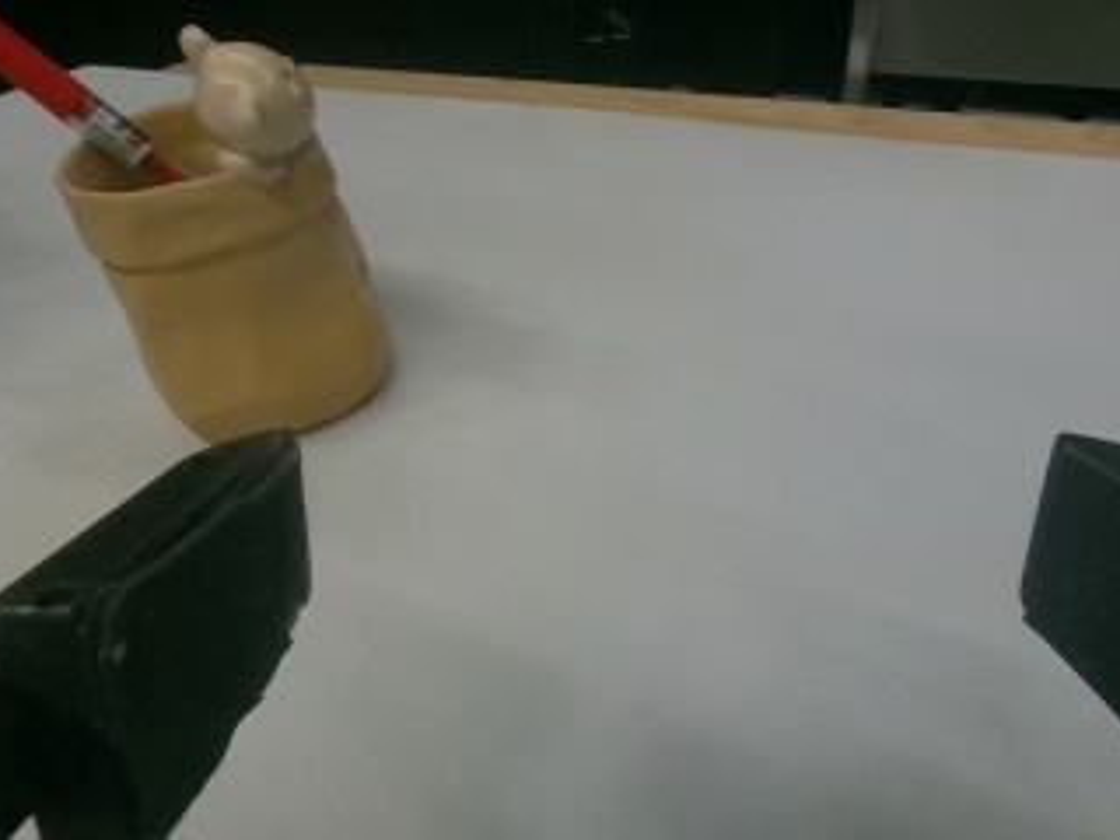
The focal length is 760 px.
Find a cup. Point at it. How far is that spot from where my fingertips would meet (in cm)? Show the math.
Where the fingertips would meet: at (646, 464), depth: about 11.2 cm
Cup: at (229, 253), depth: about 19.1 cm
Forward = object depth - fingertip depth = 19.1 - 11.2 = 7.9 cm
Right of the fingertips: about -9.9 cm
Down from the fingertips: about -4.8 cm
Distance = sqrt(forward^2 + right^2 + down^2) = sqrt(7.9^2 + (-9.9)^2 + (-4.8)^2) = 13.5 cm
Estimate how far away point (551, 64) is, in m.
1.605
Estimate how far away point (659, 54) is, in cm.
181.4
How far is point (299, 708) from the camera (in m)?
0.160
